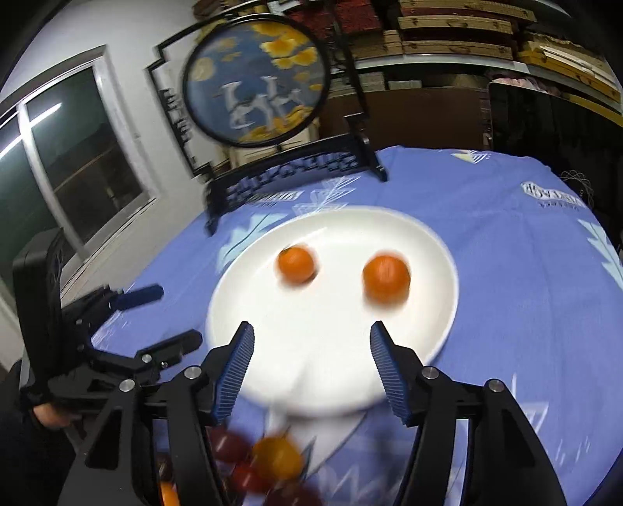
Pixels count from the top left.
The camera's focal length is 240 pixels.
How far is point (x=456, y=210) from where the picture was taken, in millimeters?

310 millimeters.

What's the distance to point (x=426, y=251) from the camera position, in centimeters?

23.4 centimeters.

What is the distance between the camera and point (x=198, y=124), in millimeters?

396 millimeters.

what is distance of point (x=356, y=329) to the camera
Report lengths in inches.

8.4 inches.

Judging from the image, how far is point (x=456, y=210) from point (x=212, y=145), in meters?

1.539 meters.

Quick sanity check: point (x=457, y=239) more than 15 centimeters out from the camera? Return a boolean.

True

